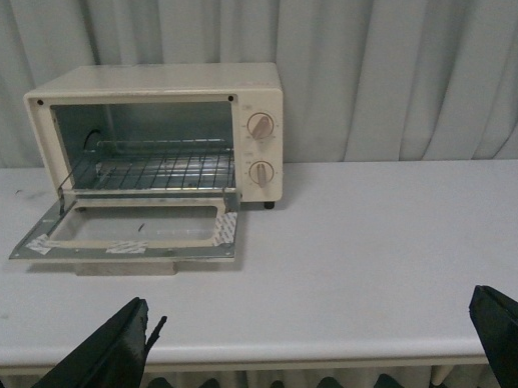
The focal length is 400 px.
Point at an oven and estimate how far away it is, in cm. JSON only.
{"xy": [154, 150], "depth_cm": 76.9}
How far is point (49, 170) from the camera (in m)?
0.590
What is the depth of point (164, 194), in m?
0.607
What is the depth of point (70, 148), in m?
0.621
